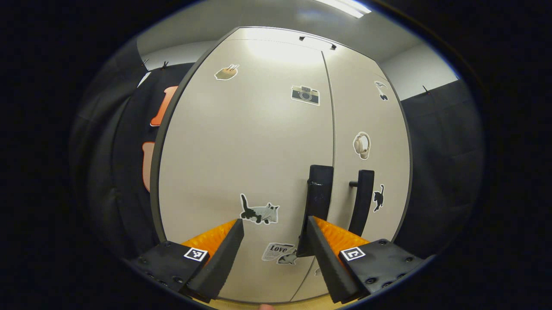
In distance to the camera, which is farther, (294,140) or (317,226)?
(294,140)

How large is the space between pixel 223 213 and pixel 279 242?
88mm

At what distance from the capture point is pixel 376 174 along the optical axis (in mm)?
192

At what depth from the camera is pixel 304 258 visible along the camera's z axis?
0.503 ft

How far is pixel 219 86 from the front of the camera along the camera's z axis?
176 mm

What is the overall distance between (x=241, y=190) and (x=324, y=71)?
28.4 cm

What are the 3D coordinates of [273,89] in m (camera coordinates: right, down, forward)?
(-0.003, -0.117, 0.189)

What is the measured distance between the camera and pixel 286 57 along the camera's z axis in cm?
20.9

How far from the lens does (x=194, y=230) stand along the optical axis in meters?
0.137

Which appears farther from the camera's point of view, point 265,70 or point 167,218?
point 265,70

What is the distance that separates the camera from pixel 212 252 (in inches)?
2.76

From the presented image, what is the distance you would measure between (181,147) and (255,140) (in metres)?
0.102

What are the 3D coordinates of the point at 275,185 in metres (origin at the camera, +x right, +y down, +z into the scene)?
(0.001, 0.041, 0.167)

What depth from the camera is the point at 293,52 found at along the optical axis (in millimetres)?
213

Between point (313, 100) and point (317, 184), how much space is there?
14.6cm

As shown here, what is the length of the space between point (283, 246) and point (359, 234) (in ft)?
0.354

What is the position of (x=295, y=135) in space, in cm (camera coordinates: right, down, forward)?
(2.7, -3.1, 18.1)

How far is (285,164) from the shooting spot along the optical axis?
6.80 inches

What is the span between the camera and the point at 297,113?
187 millimetres

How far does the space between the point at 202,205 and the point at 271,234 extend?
9.9 centimetres

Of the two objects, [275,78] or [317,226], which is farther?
[275,78]
